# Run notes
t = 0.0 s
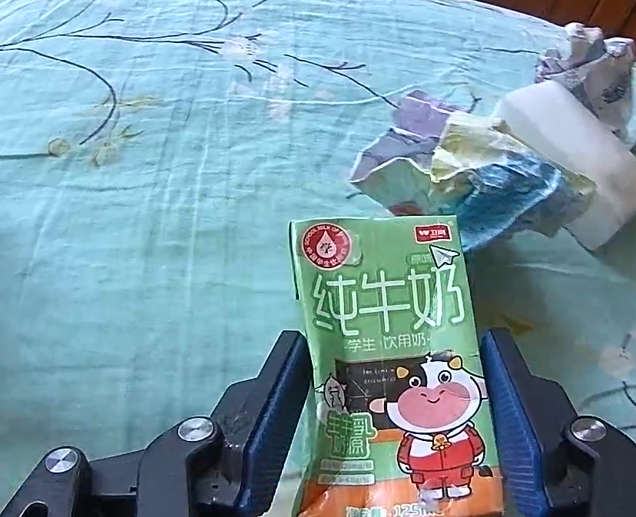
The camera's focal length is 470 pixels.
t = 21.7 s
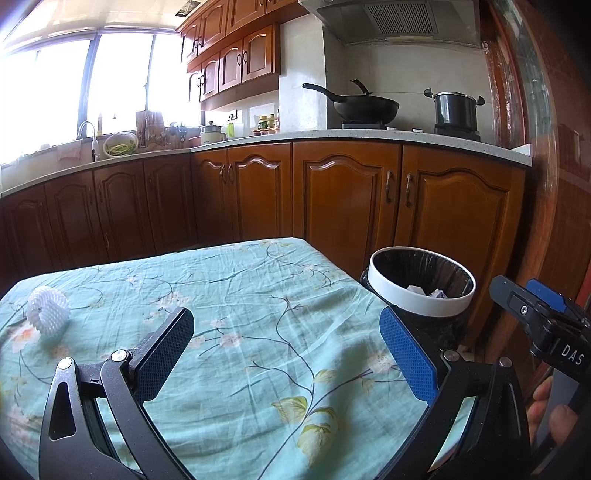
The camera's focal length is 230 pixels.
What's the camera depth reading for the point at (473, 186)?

50.2cm

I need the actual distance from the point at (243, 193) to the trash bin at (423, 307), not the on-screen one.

105.4cm

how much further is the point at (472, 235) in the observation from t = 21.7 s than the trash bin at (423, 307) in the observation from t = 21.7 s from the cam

29.0cm

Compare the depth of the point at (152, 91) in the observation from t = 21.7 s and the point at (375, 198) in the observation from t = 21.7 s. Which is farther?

The point at (152, 91) in the observation from t = 21.7 s

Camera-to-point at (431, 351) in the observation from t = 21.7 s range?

6.8cm

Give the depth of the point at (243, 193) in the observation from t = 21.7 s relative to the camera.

116.7cm

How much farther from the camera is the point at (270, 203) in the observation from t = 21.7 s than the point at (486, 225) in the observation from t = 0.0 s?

92.8cm

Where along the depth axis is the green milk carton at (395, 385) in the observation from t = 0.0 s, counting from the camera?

10.8cm

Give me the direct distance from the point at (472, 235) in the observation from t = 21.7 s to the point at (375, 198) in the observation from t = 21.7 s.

37.0cm

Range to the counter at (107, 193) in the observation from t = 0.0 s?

16.4cm

